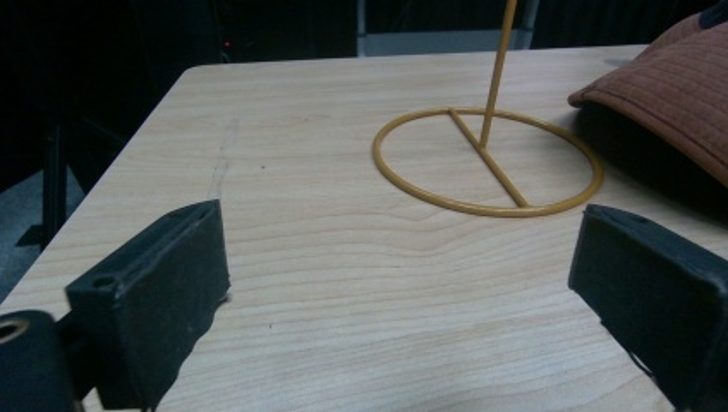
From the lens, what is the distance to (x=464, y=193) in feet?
0.771

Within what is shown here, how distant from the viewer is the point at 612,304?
7.9 cm

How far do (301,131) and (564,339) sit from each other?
0.241m

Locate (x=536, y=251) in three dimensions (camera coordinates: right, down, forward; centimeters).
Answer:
(8.9, 2.3, 19.1)

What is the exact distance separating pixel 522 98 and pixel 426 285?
27.7 centimetres

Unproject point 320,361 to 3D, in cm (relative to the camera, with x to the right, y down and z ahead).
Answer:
(-1.7, 5.9, 14.2)

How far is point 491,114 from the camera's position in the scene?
25.9 centimetres

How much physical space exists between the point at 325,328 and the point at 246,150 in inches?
7.01

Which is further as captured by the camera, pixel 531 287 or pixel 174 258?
pixel 531 287

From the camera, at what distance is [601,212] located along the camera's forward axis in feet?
0.276

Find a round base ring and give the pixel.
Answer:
(486, 160)

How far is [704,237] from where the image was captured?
0.198 metres

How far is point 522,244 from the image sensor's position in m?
0.195

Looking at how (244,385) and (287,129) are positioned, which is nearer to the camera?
(244,385)

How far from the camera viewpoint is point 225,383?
0.136 meters

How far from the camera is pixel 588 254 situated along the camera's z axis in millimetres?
86

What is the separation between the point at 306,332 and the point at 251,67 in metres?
0.411

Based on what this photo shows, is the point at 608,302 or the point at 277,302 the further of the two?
the point at 277,302
